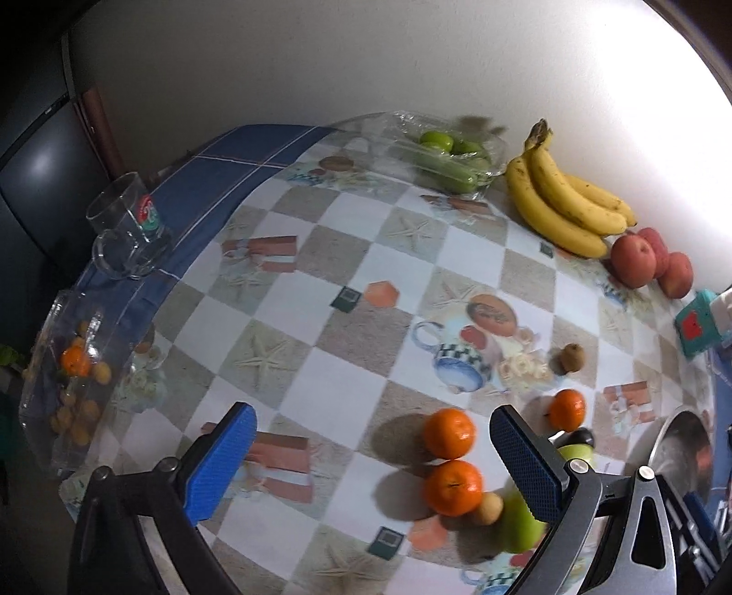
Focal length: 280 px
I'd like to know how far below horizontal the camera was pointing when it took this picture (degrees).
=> 57
